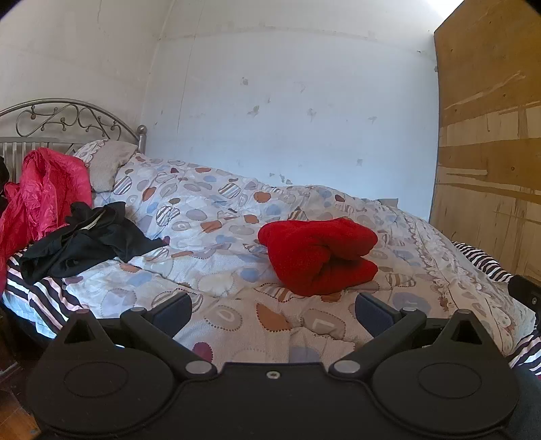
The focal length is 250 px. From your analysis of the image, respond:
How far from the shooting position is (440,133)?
57.52 inches

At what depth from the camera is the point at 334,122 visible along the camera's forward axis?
1616 mm

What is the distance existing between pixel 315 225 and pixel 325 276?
8.6 cm

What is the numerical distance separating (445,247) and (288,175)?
1228mm

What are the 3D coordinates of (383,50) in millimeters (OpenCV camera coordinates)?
(843, -1407, 1425)

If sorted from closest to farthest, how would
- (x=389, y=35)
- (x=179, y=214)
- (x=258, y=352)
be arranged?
(x=258, y=352), (x=179, y=214), (x=389, y=35)

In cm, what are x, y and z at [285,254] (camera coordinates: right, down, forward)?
(1.9, 3.3, 40.2)

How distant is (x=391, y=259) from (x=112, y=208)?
0.72 metres

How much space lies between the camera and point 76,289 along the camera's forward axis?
0.35m

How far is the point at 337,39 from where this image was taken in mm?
1461

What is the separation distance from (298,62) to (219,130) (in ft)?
2.58

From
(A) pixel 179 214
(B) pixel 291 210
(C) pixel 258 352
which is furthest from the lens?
(B) pixel 291 210

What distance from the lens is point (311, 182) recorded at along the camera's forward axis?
1727 millimetres

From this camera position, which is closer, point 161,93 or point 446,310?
point 446,310

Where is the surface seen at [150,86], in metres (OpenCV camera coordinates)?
(-1.053, -1.263, 1.710)

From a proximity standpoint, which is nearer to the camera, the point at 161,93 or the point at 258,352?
the point at 258,352

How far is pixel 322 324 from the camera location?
33.4 cm

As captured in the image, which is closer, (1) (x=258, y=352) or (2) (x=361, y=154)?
(1) (x=258, y=352)

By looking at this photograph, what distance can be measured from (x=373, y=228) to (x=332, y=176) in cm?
98.1

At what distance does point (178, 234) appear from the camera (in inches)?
23.72

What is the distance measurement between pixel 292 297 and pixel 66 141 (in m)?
1.54

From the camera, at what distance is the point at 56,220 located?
0.52 meters

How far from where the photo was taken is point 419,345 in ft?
0.27
